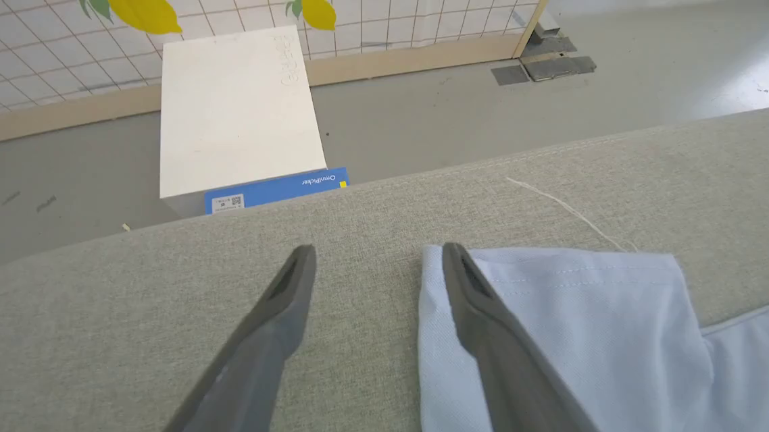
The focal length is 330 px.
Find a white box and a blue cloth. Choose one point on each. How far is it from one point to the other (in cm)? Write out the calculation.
White box: pixel (240, 132), depth ~ 47.2 cm
Blue cloth: pixel (687, 390), depth ~ 14.8 cm
Difference in the image plane ~ 39.7 cm
Depth difference = 47.2 - 14.8 = 32.4 cm
Distance = sqrt(difference in the image plane**2 + depth difference**2) = sqrt(39.7**2 + 32.4**2) = 51.2 cm
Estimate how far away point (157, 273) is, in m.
0.179
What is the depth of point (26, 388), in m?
0.151
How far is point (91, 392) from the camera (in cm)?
14.9
